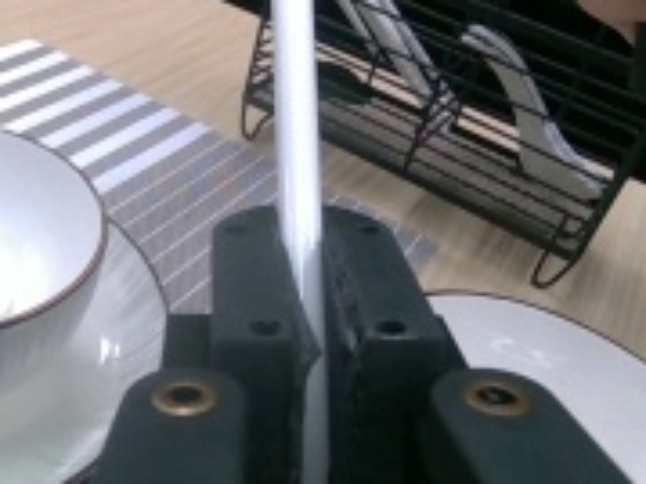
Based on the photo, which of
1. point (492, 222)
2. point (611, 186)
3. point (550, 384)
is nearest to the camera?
point (550, 384)

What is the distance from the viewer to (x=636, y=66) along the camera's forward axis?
0.238 metres

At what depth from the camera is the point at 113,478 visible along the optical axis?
0.059 metres

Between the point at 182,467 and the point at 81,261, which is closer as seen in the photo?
the point at 182,467

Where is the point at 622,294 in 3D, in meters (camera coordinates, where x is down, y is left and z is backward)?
(0.028, -0.161, -0.453)

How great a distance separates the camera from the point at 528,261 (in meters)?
0.452

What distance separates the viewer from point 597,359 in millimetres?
248

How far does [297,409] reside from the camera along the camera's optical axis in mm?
82

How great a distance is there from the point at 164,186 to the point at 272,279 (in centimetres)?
33.1

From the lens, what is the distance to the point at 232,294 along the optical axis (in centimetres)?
8.6

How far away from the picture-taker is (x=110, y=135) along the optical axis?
1.426ft

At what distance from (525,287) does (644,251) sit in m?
0.111

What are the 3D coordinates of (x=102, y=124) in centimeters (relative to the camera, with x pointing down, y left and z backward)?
(-6.8, 12.9, -44.2)

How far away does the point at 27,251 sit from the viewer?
0.897ft

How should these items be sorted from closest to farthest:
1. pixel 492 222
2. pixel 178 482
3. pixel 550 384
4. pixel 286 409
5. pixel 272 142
pixel 178 482, pixel 286 409, pixel 550 384, pixel 492 222, pixel 272 142

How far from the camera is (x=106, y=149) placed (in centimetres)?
42.1

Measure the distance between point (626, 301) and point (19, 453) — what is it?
330 mm

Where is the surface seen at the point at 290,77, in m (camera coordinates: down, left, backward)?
(-0.023, 0.005, -0.107)

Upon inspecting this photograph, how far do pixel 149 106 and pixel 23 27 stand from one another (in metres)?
0.123

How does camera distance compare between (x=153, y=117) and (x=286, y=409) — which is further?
(x=153, y=117)

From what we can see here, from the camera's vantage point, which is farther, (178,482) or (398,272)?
(398,272)

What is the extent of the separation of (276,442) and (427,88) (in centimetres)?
40.6
